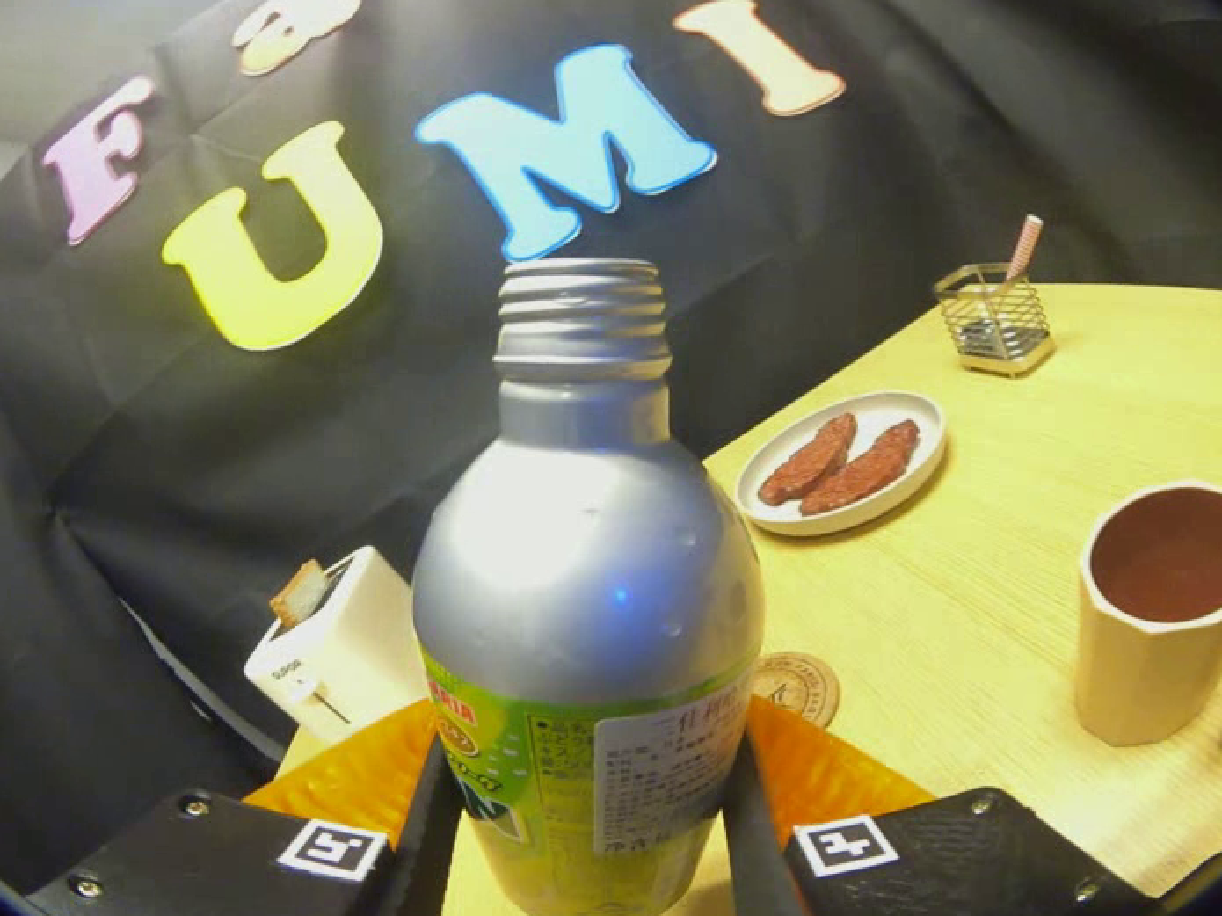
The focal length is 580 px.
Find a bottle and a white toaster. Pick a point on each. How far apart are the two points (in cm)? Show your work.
Bottle: at (584, 602), depth ~ 7.7 cm
White toaster: at (338, 646), depth ~ 38.8 cm
Offset across the image ~ 23.6 cm
Depth offset = 38.8 - 7.7 = 31.1 cm
Straight-line distance = sqrt(offset across the image**2 + depth offset**2) = sqrt(23.6**2 + 31.1**2) = 39.0 cm
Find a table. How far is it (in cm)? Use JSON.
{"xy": [1032, 639], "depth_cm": 24.7}
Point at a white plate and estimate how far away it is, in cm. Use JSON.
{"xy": [839, 465], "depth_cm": 52.0}
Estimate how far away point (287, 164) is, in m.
0.62
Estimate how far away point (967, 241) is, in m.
0.77
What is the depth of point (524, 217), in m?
0.69
